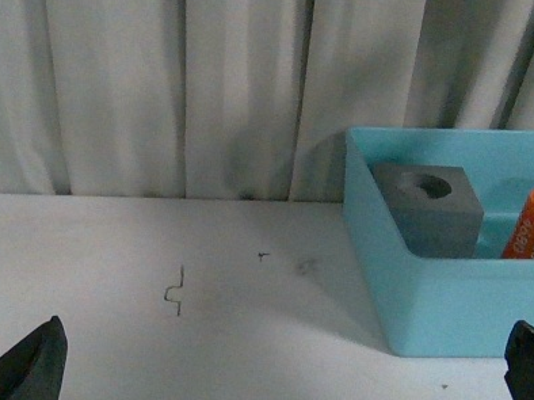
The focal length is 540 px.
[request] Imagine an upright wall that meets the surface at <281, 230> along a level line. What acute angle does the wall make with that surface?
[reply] 90°
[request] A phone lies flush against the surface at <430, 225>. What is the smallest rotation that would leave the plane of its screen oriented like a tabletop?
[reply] 88°
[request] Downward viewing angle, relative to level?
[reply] 30°
